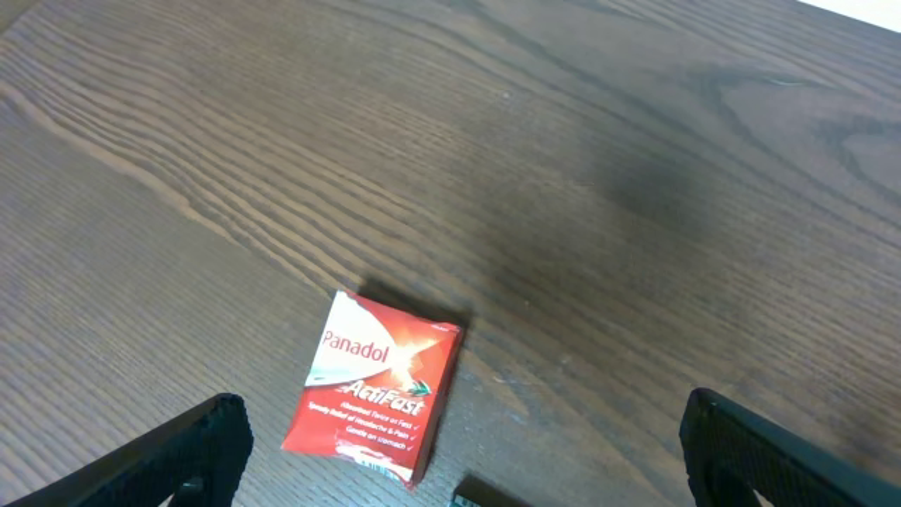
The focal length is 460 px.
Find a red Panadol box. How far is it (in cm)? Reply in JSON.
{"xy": [368, 413], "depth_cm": 22.7}
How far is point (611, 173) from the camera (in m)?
0.298
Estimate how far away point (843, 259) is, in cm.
26.9
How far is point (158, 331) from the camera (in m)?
0.286
